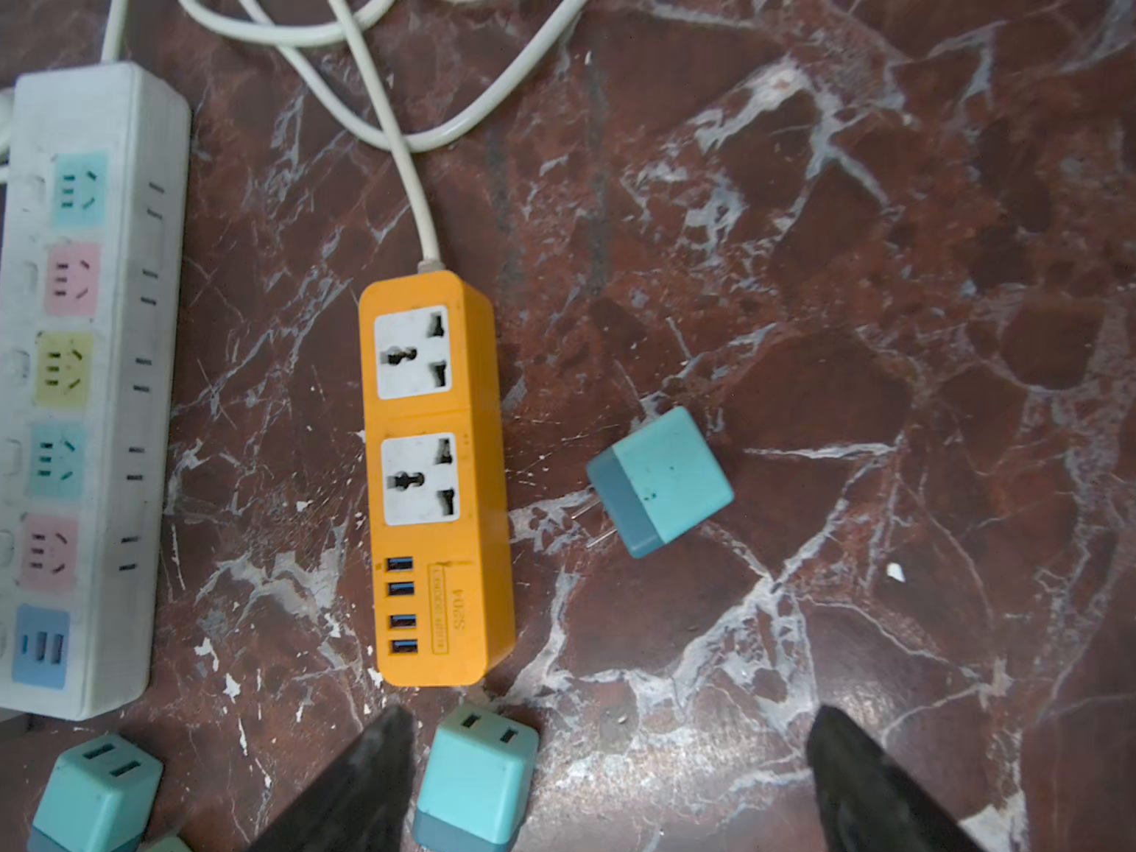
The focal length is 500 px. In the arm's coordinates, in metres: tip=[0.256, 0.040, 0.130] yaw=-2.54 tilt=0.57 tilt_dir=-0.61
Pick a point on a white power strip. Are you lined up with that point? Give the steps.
White power strip: at (96, 197)
Where the gripper would land: (662, 589)
Gap right in the picture ~ -0.274 m
Gap up in the picture ~ 0.175 m
Picture right, in the arm's axes = (cos(yaw), sin(yaw)) = (cos(-2.54), sin(-2.54)) = (-0.824, -0.566)
Picture up, in the arm's axes = (-sin(yaw), cos(yaw)) = (0.566, -0.824)
Move = gap right * picture right + gap up * picture up = -0.274 * (-0.824, -0.566) + 0.175 * (0.566, -0.824) = (0.325, 0.011) m
Goal = tip + move = (0.256, 0.040) + (0.325, 0.011) = (0.581, 0.051) m
Distance to move = sqrt(0.325**2 + 0.011**2) = 0.325 m
Lined up (within 0.02 m)? 0.325 >= 0.02, so no
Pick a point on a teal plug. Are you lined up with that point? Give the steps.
Teal plug: at (473, 789)
Where the gripper would land: (662, 589)
Gap right in the picture ~ -0.074 m
Gap up in the picture ~ -0.073 m
Picture right, in the arm's axes = (cos(yaw), sin(yaw)) = (cos(-2.54), sin(-2.54)) = (-0.824, -0.566)
Picture up, in the arm's axes = (-sin(yaw), cos(yaw)) = (0.566, -0.824)
Move = gap right * picture right + gap up * picture up = -0.074 * (-0.824, -0.566) + (-0.073) * (0.566, -0.824) = (0.020, 0.102) m
Goal = tip + move = (0.256, 0.040) + (0.020, 0.102) = (0.276, 0.142) m
Distance to move = sqrt(0.020**2 + 0.102**2) = 0.104 m
Lined up (within 0.02 m)? 0.104 >= 0.02, so no
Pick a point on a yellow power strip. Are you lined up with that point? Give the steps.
Yellow power strip: at (439, 526)
Where the gripper would land: (662, 589)
Gap right in the picture ~ -0.088 m
Gap up in the picture ~ 0.026 m
Picture right, in the arm's axes = (cos(yaw), sin(yaw)) = (cos(-2.54), sin(-2.54)) = (-0.824, -0.566)
Picture up, in the arm's axes = (-sin(yaw), cos(yaw)) = (0.566, -0.824)
Move = gap right * picture right + gap up * picture up = -0.088 * (-0.824, -0.566) + 0.026 * (0.566, -0.824) = (0.087, 0.028) m
Goal = tip + move = (0.256, 0.040) + (0.087, 0.028) = (0.343, 0.068) m
Distance to move = sqrt(0.087**2 + 0.028**2) = 0.091 m
Lined up (within 0.02 m)? 0.091 >= 0.02, so no
